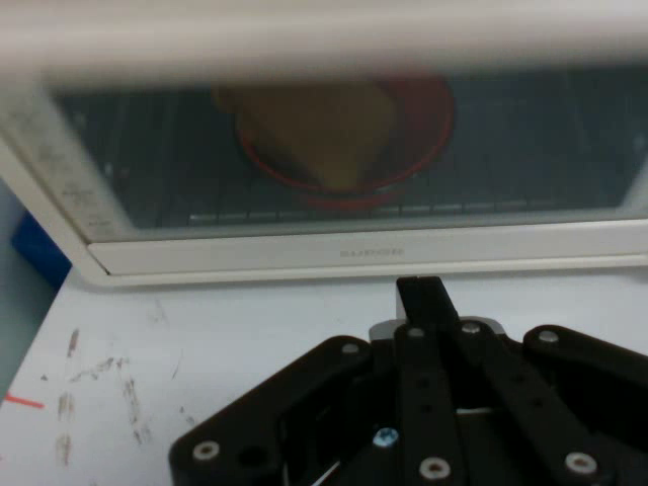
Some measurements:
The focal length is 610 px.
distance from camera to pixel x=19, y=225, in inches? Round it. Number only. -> 27
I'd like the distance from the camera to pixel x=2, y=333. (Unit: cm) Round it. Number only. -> 68
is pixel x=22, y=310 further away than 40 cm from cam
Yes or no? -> yes
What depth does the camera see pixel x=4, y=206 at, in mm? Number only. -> 675
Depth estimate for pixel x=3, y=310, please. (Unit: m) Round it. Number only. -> 0.68
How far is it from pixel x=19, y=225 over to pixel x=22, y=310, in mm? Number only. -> 101
